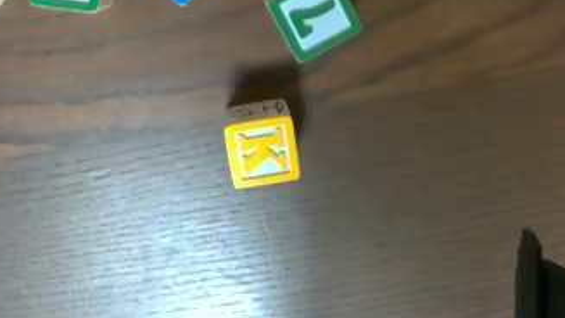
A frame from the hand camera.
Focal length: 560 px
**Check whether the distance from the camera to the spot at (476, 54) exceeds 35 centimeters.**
No.

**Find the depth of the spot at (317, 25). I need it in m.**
~0.232 meters.

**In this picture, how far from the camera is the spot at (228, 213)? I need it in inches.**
~11.5 inches.

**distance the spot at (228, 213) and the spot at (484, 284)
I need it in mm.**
~143 millimeters.

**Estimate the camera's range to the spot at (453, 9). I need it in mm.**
~266 millimeters.

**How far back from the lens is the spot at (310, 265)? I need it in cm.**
~30.6 centimeters.

